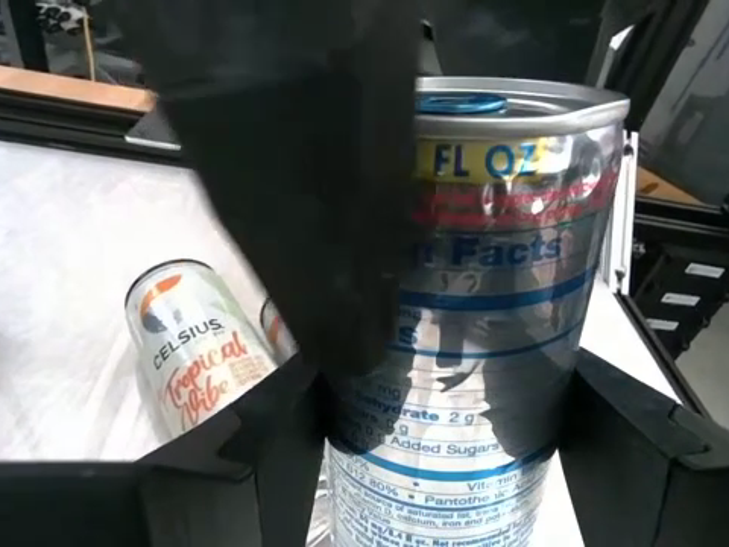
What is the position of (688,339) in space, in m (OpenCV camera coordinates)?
(0.417, 0.085, 0.613)

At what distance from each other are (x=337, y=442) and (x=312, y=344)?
0.03 meters

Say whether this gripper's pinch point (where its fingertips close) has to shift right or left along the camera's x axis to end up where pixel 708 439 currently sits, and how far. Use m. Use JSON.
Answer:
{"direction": "right", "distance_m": 0.031}

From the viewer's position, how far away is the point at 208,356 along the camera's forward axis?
22.2 cm

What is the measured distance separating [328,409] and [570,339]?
1.74 inches

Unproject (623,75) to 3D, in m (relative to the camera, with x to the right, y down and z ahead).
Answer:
(0.232, -0.178, 0.432)

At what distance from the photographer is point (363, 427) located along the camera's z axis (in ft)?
0.27

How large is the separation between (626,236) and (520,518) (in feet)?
1.39

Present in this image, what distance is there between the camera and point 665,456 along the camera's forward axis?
0.191 feet

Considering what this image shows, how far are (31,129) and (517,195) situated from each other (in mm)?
514

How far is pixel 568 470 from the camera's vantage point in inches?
3.29

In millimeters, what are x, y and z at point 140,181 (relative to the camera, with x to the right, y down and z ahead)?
(-194, -79, 430)

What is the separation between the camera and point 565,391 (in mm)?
82

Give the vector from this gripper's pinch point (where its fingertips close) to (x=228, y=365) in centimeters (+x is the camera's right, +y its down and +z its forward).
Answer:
(-7.4, 2.1, 11.0)

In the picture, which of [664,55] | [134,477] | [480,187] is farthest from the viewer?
[664,55]

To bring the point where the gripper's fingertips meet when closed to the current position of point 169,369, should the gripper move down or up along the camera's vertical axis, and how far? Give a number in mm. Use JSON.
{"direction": "down", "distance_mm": 24}

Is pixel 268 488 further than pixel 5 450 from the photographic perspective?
No

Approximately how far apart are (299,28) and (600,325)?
40.6 cm

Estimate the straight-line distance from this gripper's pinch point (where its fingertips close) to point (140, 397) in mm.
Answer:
216

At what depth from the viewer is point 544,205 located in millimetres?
63

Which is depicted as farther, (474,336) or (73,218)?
(73,218)

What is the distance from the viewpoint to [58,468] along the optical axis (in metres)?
0.04

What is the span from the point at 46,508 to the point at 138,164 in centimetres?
46.4

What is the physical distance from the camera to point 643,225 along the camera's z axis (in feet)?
1.71

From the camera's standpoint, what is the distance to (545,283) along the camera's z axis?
0.223ft

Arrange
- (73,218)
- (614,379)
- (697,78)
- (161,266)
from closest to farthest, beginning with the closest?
(614,379) → (161,266) → (73,218) → (697,78)
